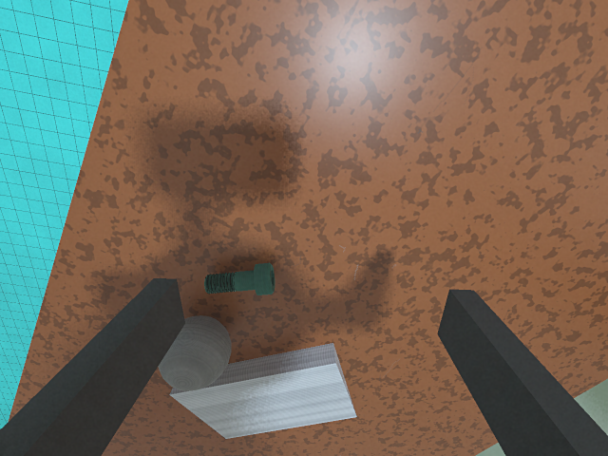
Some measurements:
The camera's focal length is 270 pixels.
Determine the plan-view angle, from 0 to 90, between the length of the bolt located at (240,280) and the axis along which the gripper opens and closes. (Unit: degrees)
About 7°

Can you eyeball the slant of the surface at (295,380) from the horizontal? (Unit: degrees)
About 10°

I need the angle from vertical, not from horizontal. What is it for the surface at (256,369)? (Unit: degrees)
About 0°

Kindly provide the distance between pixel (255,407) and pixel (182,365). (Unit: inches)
About 3.9 inches

